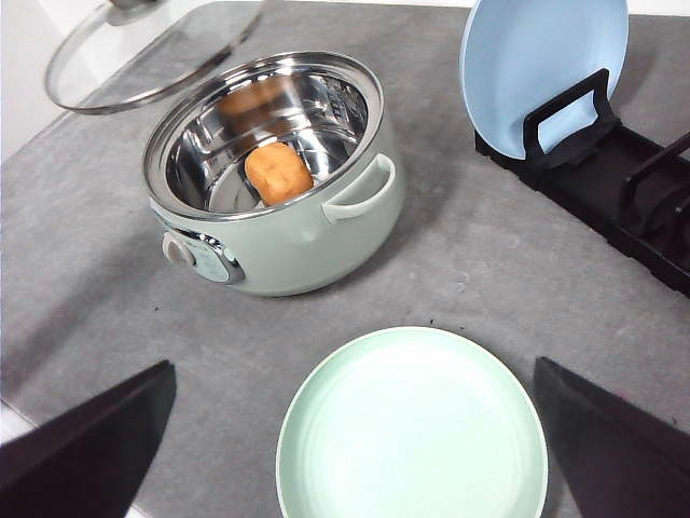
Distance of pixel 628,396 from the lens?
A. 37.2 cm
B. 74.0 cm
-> A. 37.2 cm
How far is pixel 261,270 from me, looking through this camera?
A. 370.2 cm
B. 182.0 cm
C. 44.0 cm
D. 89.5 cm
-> C. 44.0 cm
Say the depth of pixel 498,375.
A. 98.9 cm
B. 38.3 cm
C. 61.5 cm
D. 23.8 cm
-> B. 38.3 cm
